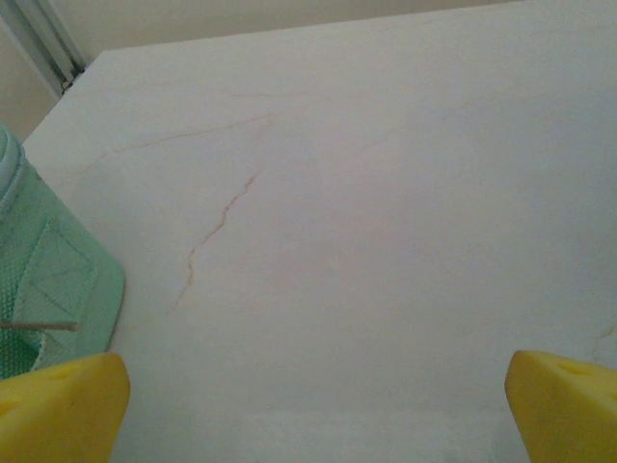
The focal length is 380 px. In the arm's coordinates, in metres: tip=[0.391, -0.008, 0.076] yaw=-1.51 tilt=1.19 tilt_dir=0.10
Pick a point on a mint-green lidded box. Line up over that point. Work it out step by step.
Mint-green lidded box: at (39, 290)
Going straight down, the gripper lands at: (333, 437)
Gap right in the picture ≈ -0.091 m
Gap up in the picture ≈ 0.032 m
Picture right, in the arm's axes = (cos(yaw), sin(yaw)) = (cos(-1.51), sin(-1.51)) = (0.061, -0.998)
Picture up, in the arm's axes = (-sin(yaw), cos(yaw)) = (0.998, 0.061)
Move = gap right · picture right + gap up · picture up = -0.091 · (0.061, -0.998) + 0.032 · (0.998, 0.061) = (0.026, 0.093) m
New position = tip + move = (0.391, -0.008) + (0.026, 0.093) = (0.417, 0.085) m
Length of the move = √(0.026² + 0.093²) = 0.097 m
Lined up before the move (within 0.02 m)? 0.097 ≥ 0.02, so no
